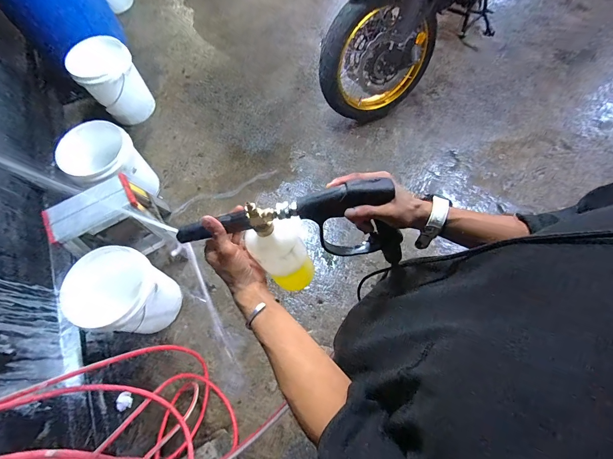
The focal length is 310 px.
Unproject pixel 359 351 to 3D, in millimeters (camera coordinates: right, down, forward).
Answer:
(72, 165, 418)

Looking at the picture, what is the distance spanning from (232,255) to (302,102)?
162.9 cm

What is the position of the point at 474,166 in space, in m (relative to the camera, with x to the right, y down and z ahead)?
(0.865, -0.327, 1.593)

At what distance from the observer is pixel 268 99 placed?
1833 mm

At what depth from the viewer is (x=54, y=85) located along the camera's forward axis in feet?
5.542

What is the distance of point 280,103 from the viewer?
1.822 metres

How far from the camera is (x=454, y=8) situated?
1830mm

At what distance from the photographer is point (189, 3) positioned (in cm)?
226.3

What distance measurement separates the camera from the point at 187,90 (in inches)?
77.22

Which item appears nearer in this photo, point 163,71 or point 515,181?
point 515,181

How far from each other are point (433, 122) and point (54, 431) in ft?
7.054

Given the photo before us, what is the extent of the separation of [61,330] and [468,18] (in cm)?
271.7

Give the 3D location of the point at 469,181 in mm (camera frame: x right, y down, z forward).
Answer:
(824, -243, 1558)

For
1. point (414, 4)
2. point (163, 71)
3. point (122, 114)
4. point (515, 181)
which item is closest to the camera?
point (414, 4)

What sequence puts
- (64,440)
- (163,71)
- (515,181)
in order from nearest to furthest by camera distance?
(64,440), (515,181), (163,71)

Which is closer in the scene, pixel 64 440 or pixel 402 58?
pixel 64 440

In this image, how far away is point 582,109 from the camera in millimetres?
1676

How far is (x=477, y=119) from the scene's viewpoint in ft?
5.596

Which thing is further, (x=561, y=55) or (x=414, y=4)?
(x=561, y=55)

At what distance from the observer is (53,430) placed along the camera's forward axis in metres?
1.062

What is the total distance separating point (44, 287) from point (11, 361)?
34.7 cm

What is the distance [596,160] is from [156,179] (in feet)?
7.223

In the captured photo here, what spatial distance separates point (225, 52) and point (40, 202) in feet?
4.713
